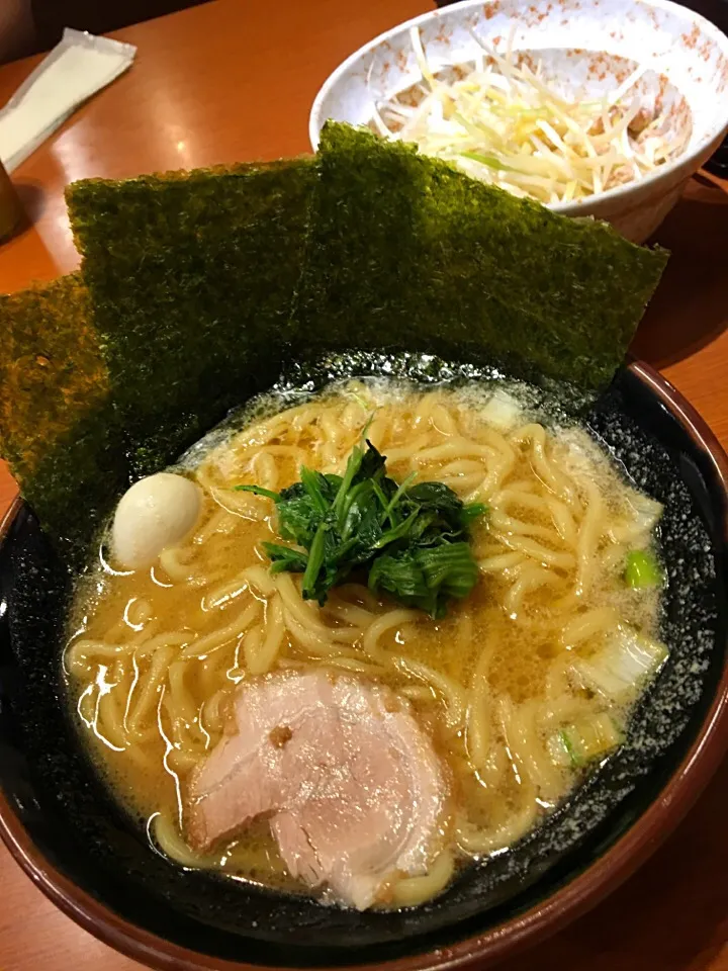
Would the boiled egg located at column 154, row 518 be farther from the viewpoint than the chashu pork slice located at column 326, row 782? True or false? True.
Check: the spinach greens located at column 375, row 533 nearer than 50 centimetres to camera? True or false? True.
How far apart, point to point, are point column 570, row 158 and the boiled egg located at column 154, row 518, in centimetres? Around 18.0 centimetres.
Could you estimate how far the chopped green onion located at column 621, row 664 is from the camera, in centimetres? Around 31.5 centimetres.
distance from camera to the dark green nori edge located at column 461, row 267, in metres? Around 0.360 metres.
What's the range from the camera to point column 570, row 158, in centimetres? Around 38.9 centimetres.
